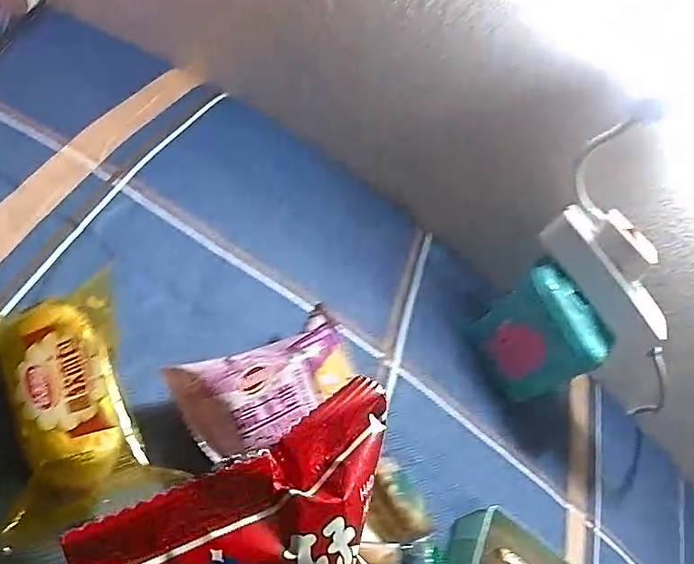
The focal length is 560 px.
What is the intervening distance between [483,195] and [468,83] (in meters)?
0.094

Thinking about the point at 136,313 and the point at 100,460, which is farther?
the point at 136,313

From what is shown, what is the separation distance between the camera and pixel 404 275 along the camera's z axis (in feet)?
1.357

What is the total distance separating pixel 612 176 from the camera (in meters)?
0.401

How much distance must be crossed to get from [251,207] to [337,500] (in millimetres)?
291

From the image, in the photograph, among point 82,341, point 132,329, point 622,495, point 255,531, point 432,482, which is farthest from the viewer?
point 622,495

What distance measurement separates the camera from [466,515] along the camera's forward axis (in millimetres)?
303

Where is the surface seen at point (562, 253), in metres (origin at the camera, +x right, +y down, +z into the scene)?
(0.155, -0.027, 0.380)

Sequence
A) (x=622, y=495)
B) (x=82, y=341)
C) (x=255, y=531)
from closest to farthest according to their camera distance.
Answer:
1. (x=255, y=531)
2. (x=82, y=341)
3. (x=622, y=495)

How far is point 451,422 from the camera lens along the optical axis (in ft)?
1.168

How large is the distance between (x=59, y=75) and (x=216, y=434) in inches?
11.24

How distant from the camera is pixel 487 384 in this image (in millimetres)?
402

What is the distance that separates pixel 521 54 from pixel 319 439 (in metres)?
0.354

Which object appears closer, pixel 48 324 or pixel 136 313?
pixel 48 324

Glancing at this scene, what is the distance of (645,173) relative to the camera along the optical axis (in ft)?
1.280

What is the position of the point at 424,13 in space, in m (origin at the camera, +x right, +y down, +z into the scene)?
(0.063, -0.192, 0.362)

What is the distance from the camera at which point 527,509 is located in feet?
1.177

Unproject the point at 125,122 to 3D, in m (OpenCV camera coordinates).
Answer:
(-0.142, -0.114, 0.347)

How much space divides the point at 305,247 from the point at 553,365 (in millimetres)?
192

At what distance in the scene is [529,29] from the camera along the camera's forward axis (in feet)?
1.148

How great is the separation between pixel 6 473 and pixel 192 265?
0.510ft

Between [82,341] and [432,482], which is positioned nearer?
[82,341]

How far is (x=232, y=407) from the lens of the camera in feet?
0.762
